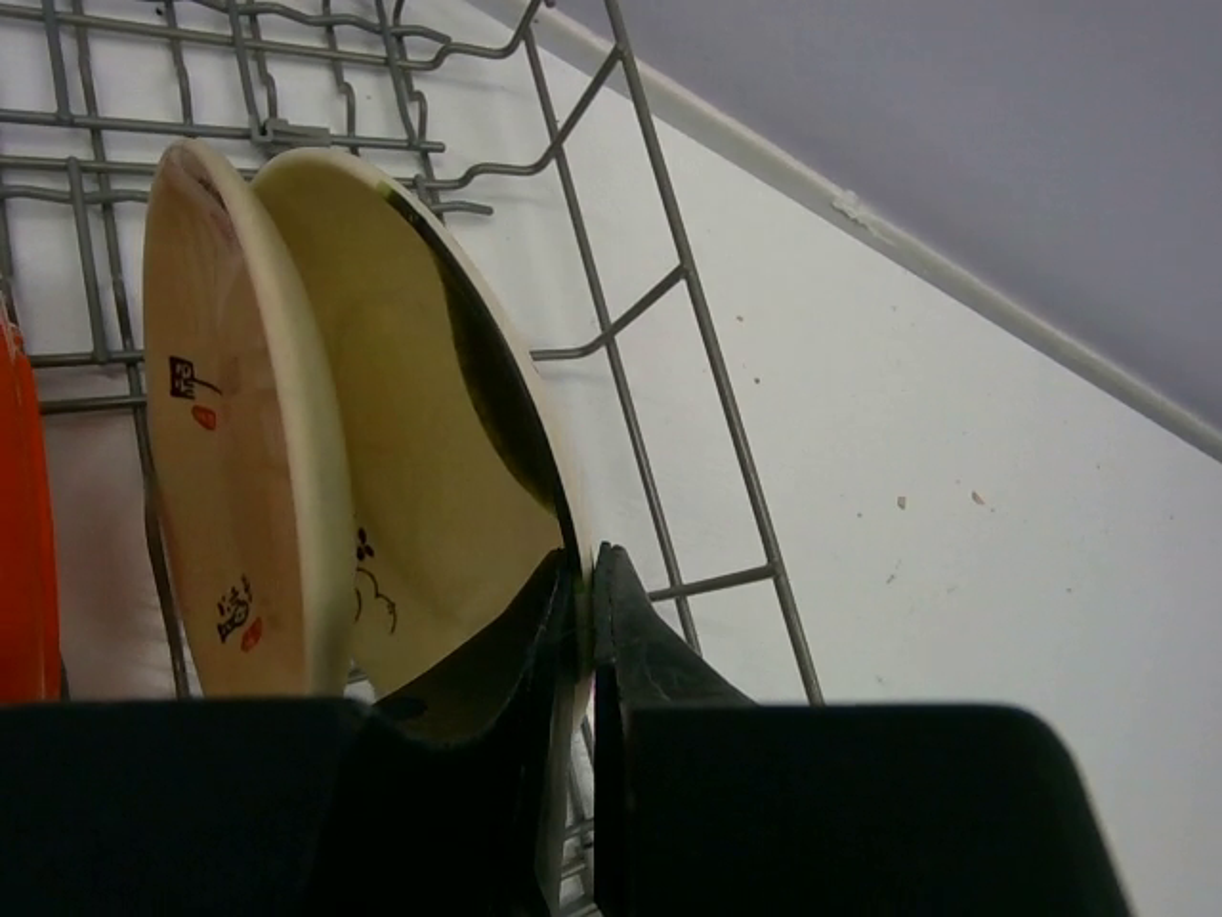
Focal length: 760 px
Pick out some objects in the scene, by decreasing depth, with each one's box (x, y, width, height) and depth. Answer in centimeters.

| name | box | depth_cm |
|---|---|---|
| gray wire dish rack | [0, 0, 821, 703] | 30.9 |
| orange plate | [0, 315, 59, 388] | 11.4 |

